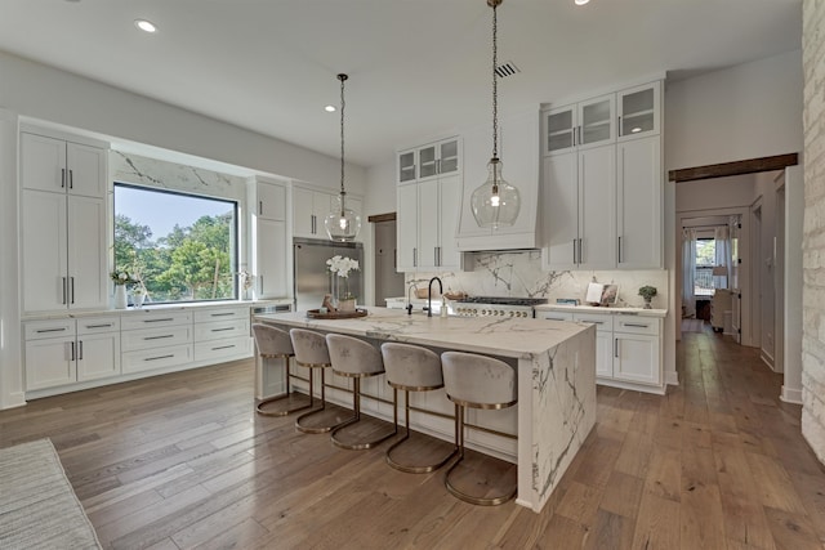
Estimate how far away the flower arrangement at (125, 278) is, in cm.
434.8
